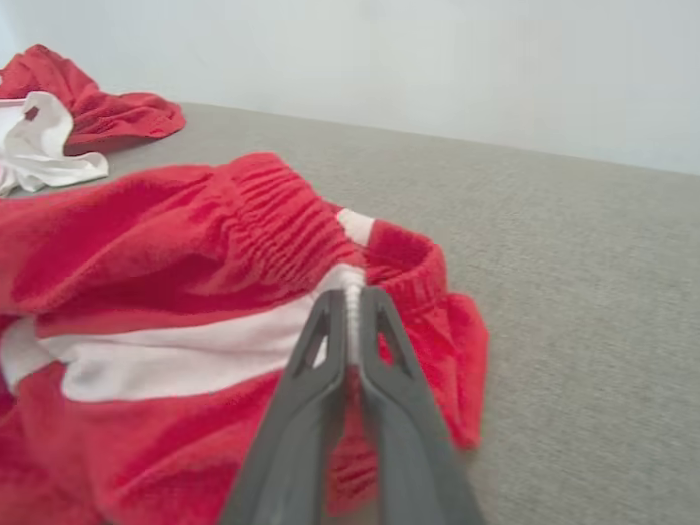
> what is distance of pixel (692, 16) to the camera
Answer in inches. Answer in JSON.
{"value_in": 16}
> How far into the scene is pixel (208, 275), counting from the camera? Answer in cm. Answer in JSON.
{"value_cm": 14}
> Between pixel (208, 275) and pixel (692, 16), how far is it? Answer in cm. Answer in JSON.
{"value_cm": 47}
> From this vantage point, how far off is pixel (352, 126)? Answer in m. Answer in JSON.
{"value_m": 0.43}
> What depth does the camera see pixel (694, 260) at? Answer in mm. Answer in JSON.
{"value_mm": 227}
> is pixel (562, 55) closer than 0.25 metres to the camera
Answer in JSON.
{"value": false}
